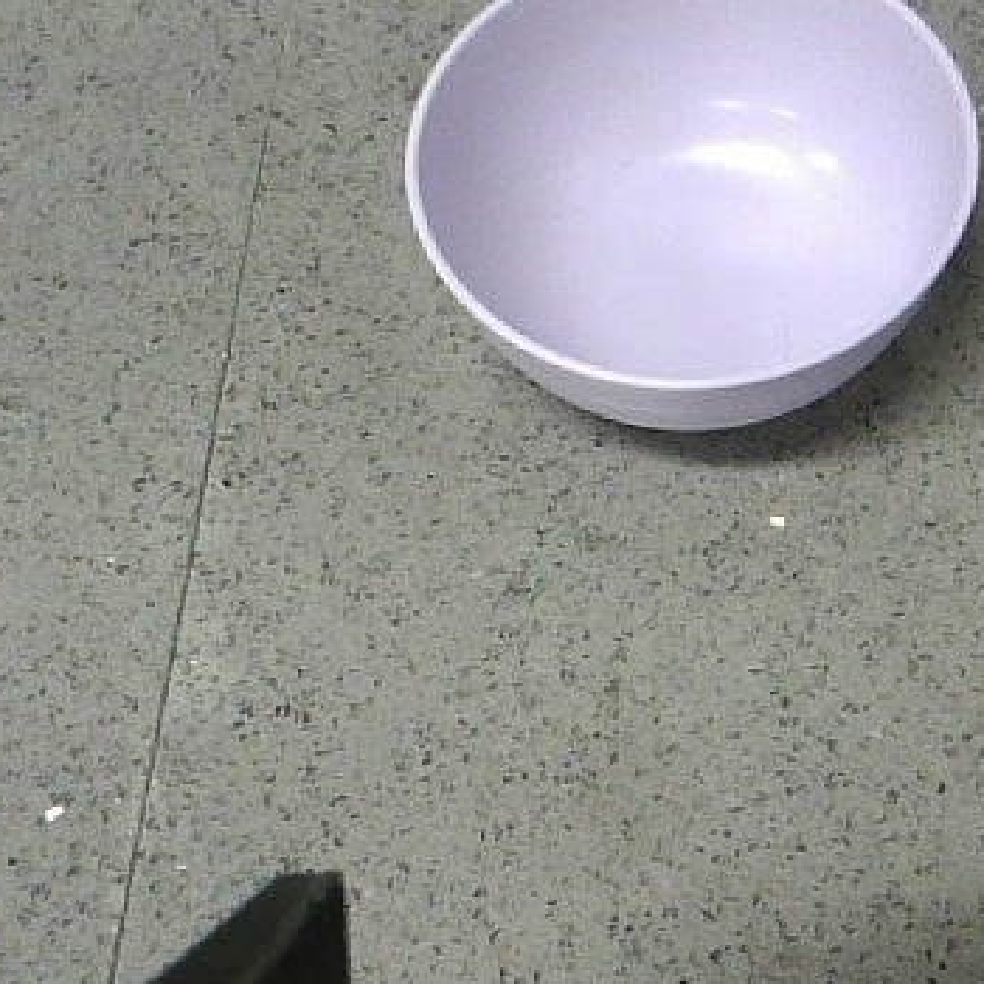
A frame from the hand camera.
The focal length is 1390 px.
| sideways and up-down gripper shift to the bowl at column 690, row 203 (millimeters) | right by 6, then up by 43 |
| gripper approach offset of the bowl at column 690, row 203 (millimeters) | 290 |
